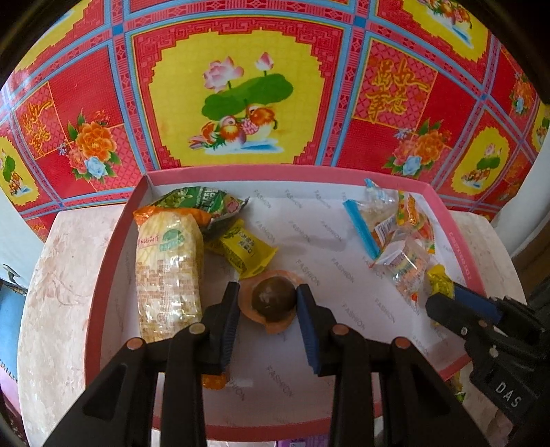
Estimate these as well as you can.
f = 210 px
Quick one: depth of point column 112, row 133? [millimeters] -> approximately 115 millimeters
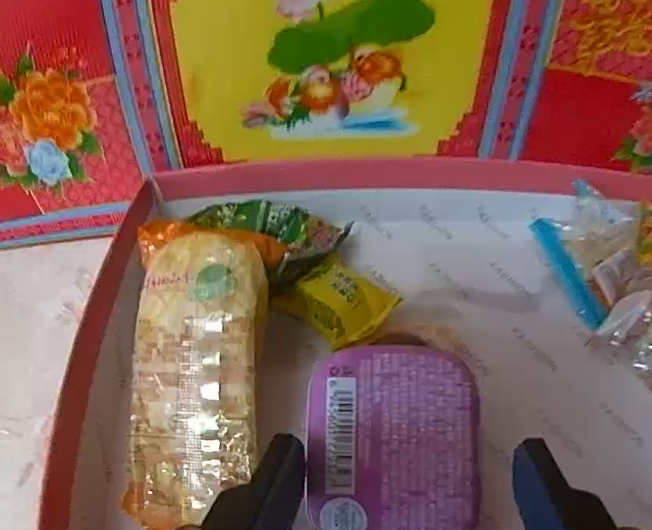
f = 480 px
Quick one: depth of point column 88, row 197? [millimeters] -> approximately 208 millimeters
